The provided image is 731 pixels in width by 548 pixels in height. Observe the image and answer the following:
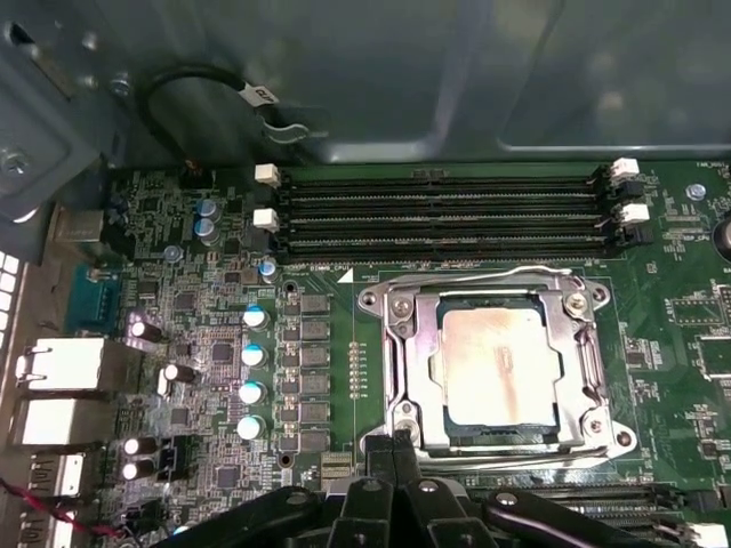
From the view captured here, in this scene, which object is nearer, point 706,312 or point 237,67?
point 237,67

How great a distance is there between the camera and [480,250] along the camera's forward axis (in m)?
0.188

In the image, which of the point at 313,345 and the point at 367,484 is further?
the point at 313,345

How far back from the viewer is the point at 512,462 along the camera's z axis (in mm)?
164

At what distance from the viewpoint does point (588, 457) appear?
6.47 inches

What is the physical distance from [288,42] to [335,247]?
0.253 feet

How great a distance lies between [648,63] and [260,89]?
0.132 m

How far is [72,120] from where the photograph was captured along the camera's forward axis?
13.5 cm

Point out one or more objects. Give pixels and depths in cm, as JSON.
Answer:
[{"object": "closed cover", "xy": [425, 365], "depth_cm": 17.0}, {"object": "cpu", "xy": [493, 363], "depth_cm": 16.9}]

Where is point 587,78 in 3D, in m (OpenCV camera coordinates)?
(0.078, -0.070, 0.157)

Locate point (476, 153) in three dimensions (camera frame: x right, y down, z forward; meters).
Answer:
(0.050, -0.055, 0.199)

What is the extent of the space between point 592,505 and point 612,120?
0.479 feet

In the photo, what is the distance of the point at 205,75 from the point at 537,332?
0.149 metres

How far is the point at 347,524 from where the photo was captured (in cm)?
8.9

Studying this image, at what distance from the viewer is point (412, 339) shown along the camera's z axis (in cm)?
17.4

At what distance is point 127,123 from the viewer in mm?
164

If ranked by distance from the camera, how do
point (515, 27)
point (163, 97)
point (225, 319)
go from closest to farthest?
1. point (515, 27)
2. point (163, 97)
3. point (225, 319)

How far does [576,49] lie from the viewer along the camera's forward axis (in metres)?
0.144
